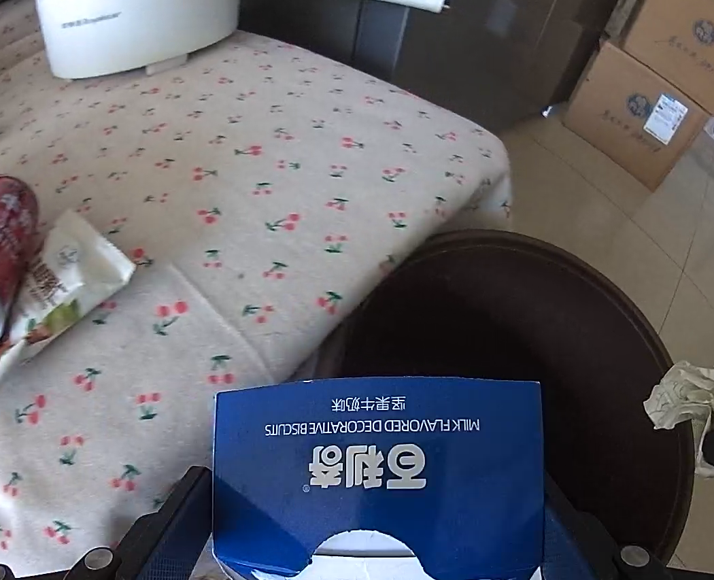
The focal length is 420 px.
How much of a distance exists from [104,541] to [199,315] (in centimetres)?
10.5

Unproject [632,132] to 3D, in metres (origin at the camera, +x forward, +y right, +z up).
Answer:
(0.899, 0.730, 0.462)

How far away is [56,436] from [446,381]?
0.152 metres

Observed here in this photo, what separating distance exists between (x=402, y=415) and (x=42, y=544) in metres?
0.152

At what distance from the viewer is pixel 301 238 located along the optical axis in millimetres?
209

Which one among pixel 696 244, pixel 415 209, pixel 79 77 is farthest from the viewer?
pixel 696 244

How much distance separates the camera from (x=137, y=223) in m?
0.205

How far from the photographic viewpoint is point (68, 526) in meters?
0.112

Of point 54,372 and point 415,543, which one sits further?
point 54,372

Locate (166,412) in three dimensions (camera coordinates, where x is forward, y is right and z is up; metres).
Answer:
(0.145, -0.075, -0.045)

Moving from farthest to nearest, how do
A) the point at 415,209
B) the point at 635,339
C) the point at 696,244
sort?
the point at 696,244
the point at 635,339
the point at 415,209

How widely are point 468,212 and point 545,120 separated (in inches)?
37.21

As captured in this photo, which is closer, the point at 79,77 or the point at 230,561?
the point at 230,561

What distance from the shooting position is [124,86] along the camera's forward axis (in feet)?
1.026

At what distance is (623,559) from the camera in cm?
5.7

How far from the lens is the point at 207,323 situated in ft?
0.564

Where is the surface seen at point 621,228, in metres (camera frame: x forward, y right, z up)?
(0.780, 0.576, 0.159)

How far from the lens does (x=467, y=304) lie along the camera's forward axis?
0.321 meters

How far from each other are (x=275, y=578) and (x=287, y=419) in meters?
0.042

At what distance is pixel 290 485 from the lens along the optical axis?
0.300ft

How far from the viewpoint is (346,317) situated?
0.658 ft

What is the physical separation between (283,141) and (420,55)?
321mm

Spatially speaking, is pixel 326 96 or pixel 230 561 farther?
pixel 326 96
